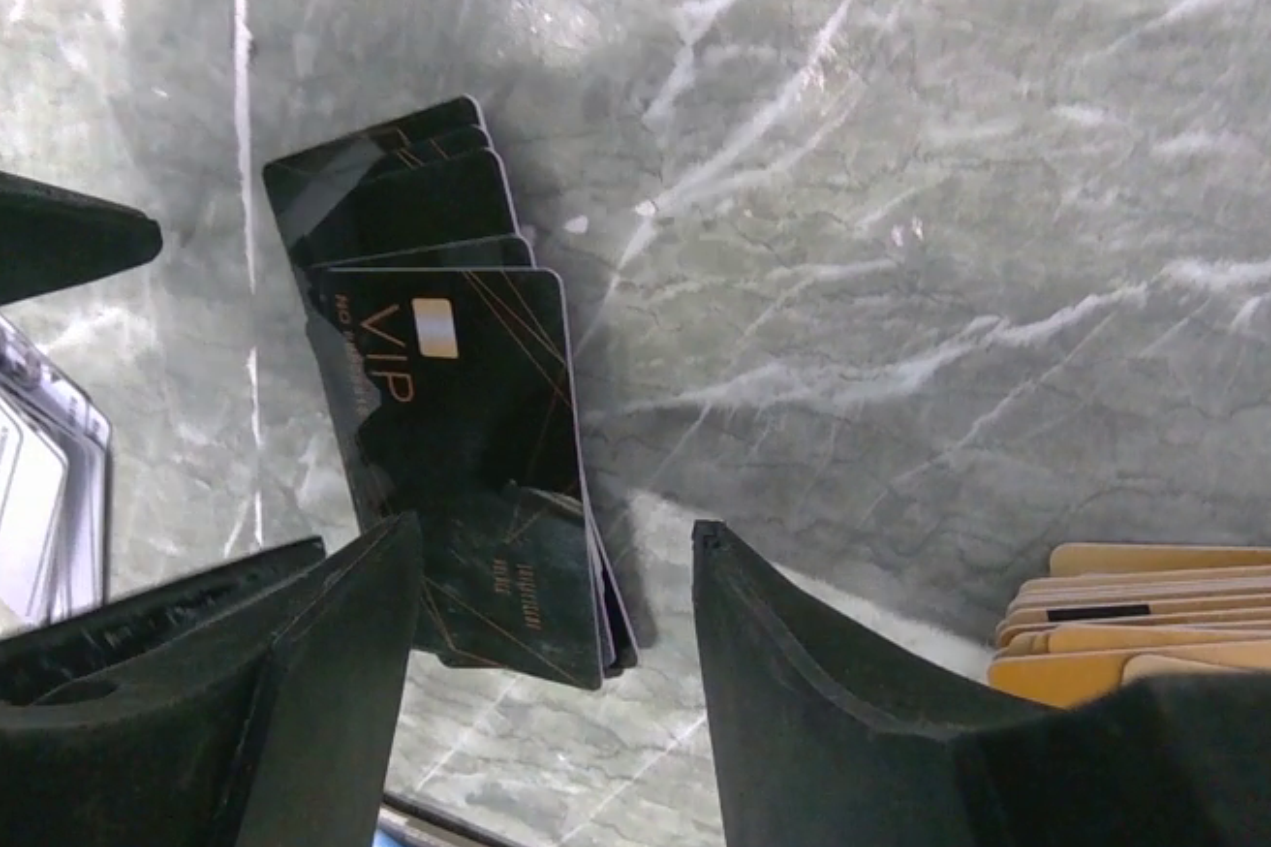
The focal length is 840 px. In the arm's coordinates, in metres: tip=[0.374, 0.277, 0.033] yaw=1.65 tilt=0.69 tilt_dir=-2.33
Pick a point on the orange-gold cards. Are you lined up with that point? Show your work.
Orange-gold cards: pixel (1200, 628)
Where the gripper would land if lowered vertically: (577, 514)
Gap right in the image ≈ 0.095 m
Gap up in the image ≈ 0.007 m, after correcting for the viewing angle (in raw pixels, the point is below the landing spot)
Image right, in the arm's axes = (cos(yaw), sin(yaw)) = (cos(1.65), sin(1.65)) = (-0.079, 0.997)
Image up, in the arm's axes = (-sin(yaw), cos(yaw)) = (-0.997, -0.079)
Move = gap right × image right + gap up × image up = 0.095 × (-0.079, 0.997) + 0.007 × (-0.997, -0.079) = (-0.014, 0.094) m
New position = tip + move = (0.374, 0.277) + (-0.014, 0.094) = (0.360, 0.371) m
Distance to move = √((-0.014)² + 0.094²) = 0.095 m
Lined up (within 0.02 m)? 0.095 ≥ 0.02, so no
